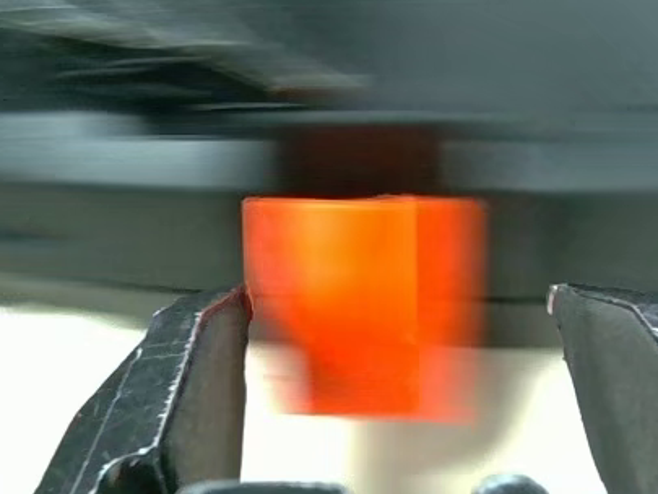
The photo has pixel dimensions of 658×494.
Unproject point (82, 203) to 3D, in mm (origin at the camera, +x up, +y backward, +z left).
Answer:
(7, -108, 41)

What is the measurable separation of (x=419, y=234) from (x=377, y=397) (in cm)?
2.7

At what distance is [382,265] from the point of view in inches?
3.89

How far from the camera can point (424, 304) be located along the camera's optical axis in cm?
10.2

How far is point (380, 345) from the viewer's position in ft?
0.333

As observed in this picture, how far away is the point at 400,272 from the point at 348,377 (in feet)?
0.064

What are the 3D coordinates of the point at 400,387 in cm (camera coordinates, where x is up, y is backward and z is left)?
(-2.3, -10.2, -1.2)

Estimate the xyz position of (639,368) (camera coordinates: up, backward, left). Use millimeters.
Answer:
(-15, -75, -38)

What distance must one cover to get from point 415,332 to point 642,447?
0.037 metres

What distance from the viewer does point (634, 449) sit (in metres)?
0.076

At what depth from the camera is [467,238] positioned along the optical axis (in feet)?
0.336

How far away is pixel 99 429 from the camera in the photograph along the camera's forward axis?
6.4 centimetres

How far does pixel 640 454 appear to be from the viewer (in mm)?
74

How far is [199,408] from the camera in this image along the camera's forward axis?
0.236 feet

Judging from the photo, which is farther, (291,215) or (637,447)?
(291,215)

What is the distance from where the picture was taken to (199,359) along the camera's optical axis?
75 millimetres

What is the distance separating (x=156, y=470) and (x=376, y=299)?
48 millimetres

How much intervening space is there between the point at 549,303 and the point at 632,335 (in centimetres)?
3.5

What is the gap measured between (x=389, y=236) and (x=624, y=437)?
0.043 metres
